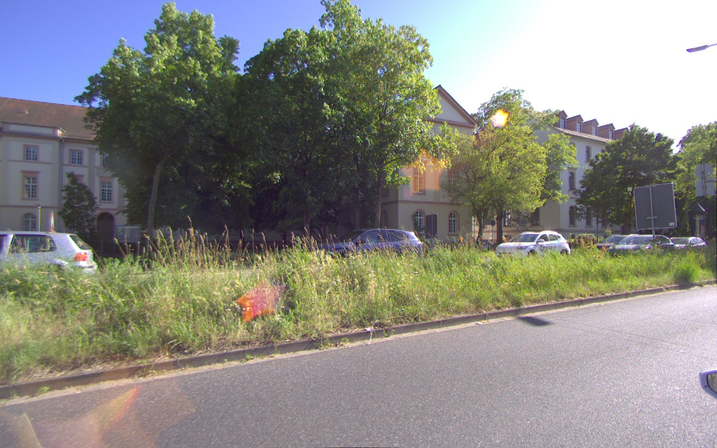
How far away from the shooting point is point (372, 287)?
5876mm

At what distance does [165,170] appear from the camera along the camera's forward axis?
69.4 feet

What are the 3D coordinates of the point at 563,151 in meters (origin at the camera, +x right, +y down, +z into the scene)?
(21.59, -7.69, 39.27)

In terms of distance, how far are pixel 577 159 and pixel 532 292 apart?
4745 cm

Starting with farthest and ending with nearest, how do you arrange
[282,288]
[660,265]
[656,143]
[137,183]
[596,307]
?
1. [656,143]
2. [137,183]
3. [660,265]
4. [596,307]
5. [282,288]

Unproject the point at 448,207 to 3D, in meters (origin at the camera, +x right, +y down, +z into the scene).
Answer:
(8.77, -1.89, 36.92)

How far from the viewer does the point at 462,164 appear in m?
32.0

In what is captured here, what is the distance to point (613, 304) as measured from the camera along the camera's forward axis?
24.5 feet

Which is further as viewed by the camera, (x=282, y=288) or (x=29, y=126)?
(x=29, y=126)

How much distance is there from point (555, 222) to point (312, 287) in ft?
154

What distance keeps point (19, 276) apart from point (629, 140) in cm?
4350

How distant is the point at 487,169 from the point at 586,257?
967 inches

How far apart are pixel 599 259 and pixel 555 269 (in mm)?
1707

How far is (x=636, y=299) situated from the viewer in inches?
315

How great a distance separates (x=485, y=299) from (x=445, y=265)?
5.20 ft

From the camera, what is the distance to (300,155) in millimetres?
23907

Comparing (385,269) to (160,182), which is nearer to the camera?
(385,269)

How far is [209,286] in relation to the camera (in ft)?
16.0

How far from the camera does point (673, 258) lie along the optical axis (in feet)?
37.5

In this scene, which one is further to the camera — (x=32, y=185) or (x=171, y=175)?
(x=32, y=185)

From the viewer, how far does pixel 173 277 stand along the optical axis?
16.6ft

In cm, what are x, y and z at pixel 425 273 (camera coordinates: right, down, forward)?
(118, 83, 679)

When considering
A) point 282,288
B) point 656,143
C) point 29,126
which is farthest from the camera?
point 29,126
